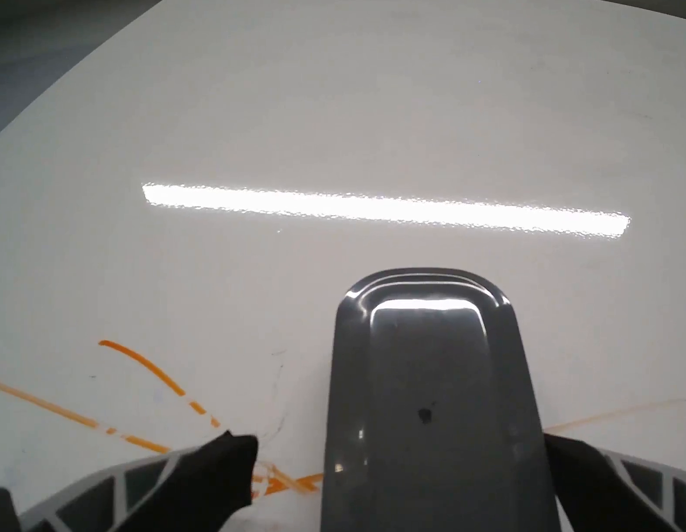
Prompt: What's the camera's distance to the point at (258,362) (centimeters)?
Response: 15.1 cm

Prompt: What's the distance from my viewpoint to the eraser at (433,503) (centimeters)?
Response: 8.6 cm

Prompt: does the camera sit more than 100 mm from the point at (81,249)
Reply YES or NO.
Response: YES

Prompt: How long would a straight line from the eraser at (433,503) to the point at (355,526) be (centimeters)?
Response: 1.8 cm

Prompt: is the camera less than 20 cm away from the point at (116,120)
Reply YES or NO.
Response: NO

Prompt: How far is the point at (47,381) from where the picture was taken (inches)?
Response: 6.0 in

